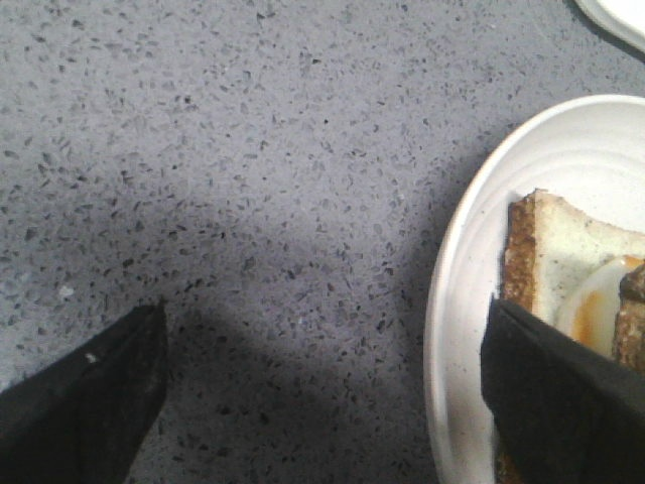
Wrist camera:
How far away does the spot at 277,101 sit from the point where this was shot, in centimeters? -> Maybe 15.8cm.
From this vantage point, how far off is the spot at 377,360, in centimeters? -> I'd say 15.0cm.
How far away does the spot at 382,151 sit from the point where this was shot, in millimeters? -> 169mm or so.
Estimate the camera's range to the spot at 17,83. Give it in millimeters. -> Approximately 131mm.
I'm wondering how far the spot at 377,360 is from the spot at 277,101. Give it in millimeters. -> About 87mm.
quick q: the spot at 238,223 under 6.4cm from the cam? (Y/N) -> N
